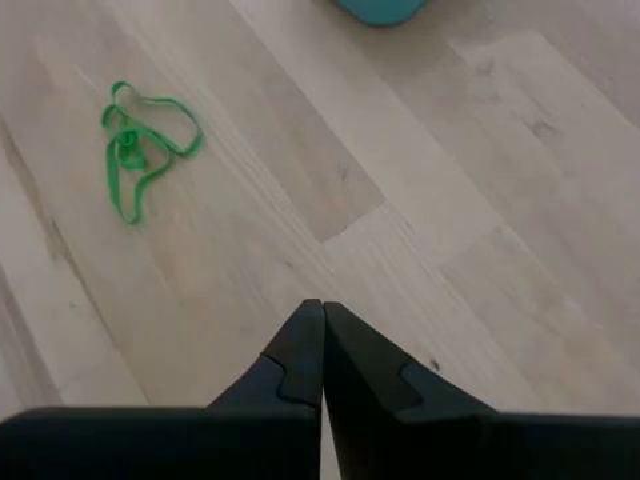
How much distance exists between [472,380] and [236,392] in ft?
0.685

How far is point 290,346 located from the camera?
0.077 m

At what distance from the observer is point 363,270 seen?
25.7 cm

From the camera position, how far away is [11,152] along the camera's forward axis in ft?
0.962

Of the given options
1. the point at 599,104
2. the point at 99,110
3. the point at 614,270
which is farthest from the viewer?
the point at 99,110

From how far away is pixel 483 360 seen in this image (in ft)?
0.792

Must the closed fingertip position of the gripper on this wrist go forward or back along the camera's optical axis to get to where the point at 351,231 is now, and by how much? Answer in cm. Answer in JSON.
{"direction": "forward", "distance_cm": 15.3}

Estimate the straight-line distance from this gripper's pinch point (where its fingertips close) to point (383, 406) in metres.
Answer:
0.049

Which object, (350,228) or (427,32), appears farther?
(427,32)

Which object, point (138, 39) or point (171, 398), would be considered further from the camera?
point (138, 39)

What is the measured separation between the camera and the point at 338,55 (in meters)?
0.290

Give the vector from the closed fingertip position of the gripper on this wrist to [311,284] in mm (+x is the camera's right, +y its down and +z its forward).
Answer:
(-7, 7, 148)

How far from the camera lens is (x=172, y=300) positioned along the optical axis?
0.261 meters

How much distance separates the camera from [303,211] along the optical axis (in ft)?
0.879

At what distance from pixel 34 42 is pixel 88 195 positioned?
0.461ft

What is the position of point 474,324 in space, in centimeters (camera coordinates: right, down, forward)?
(8.5, 4.7, 24.6)

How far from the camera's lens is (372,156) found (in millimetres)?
272

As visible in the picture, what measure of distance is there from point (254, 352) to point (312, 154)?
0.419 feet

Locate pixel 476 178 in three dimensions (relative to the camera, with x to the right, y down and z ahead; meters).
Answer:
(0.092, -0.037, 0.265)

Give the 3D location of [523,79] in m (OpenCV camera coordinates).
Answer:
(0.125, -0.099, 0.276)

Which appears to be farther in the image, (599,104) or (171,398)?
(599,104)

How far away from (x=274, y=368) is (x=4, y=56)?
0.376 metres

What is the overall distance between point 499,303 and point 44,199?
0.299 meters

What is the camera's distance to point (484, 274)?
0.826ft

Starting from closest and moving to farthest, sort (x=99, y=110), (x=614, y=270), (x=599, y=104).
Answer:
(x=614, y=270) < (x=599, y=104) < (x=99, y=110)

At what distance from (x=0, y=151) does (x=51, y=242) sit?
8.6 cm

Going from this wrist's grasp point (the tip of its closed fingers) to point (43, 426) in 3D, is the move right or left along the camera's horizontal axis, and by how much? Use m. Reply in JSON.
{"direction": "left", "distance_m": 0.023}
